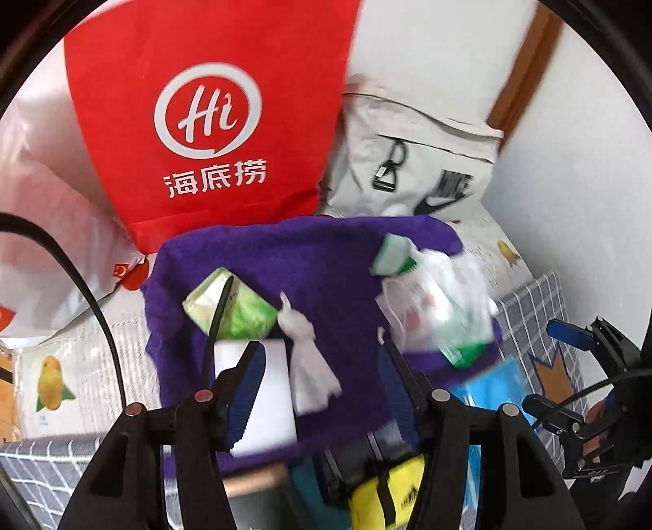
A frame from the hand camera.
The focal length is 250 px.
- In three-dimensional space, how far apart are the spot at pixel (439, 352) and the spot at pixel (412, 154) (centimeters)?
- 22.8 cm or so.
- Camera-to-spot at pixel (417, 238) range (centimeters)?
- That's 31.2 cm.
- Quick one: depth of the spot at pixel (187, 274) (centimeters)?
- Maybe 22.9 cm.
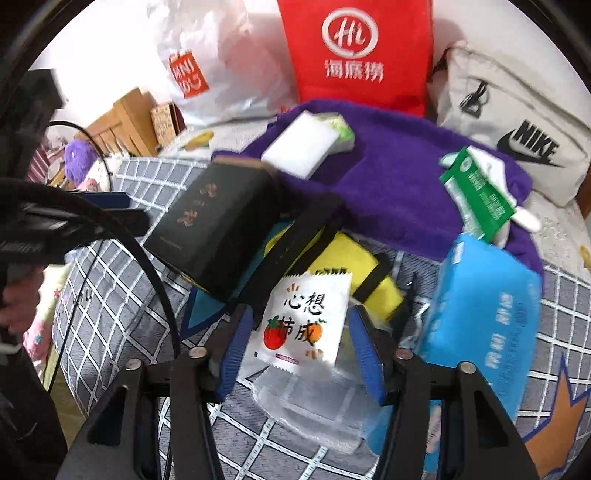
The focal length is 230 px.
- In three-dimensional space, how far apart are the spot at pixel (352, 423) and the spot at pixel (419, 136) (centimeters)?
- 35.2 cm or so.
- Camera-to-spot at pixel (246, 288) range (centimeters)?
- That's 17.4 cm.
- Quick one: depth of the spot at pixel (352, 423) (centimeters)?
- Maybe 12.5 cm.
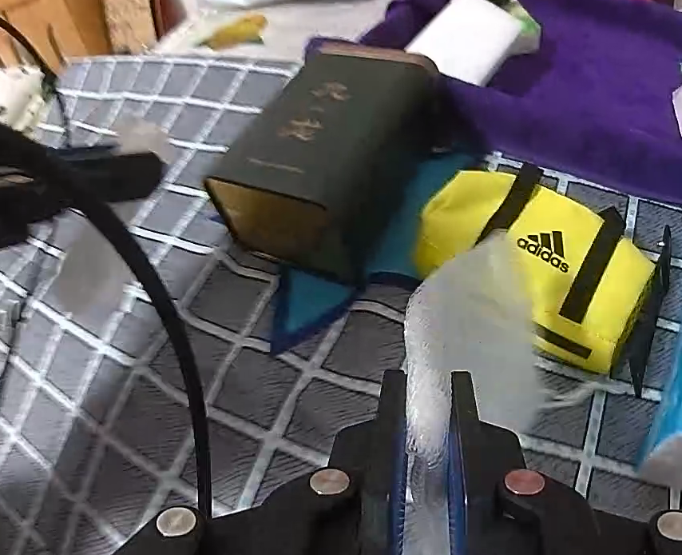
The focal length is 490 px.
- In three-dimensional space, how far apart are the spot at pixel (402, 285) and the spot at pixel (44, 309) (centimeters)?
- 23.3 cm or so.
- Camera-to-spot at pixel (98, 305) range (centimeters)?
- That's 19.7 cm.
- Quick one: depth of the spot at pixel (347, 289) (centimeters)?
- Maybe 24.9 cm.
